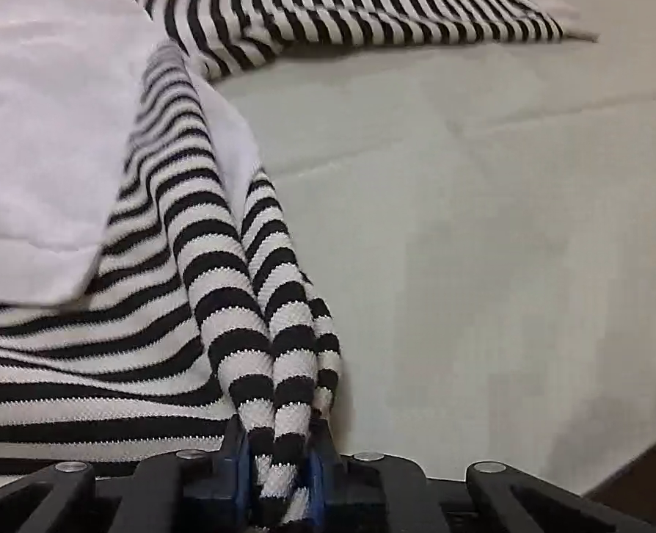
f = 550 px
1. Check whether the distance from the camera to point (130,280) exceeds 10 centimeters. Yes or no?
yes
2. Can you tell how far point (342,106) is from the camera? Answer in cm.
29.5 centimeters
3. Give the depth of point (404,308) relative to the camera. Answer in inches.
8.5 inches
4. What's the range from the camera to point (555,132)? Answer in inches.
12.0 inches
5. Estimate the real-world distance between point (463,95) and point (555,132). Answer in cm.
6.0 centimeters
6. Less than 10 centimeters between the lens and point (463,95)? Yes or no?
no
